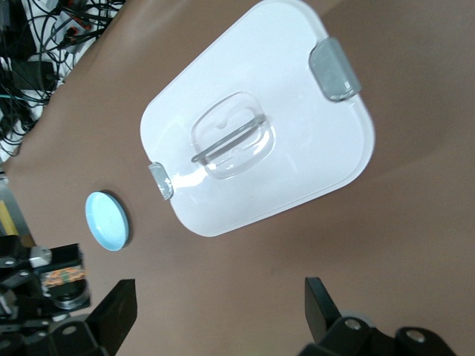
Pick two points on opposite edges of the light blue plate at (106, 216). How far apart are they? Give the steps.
Physical span ≈ 18.2 cm
Edges: (93, 193), (120, 247)
Span in the image = √((120 - 93)² + (247 - 193)²) = 60 px
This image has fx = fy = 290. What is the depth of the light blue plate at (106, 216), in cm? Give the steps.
Distance from the camera = focal length · physical span / span in the image = 290 · 18.2 / 60 = 88.0 cm
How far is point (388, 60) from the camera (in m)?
0.41
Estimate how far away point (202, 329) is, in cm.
76.7
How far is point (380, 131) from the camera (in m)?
0.44
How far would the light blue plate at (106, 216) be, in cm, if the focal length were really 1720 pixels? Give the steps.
Distance from the camera = focal length · physical span / span in the image = 1720 · 18.2 / 60 = 521.7 cm
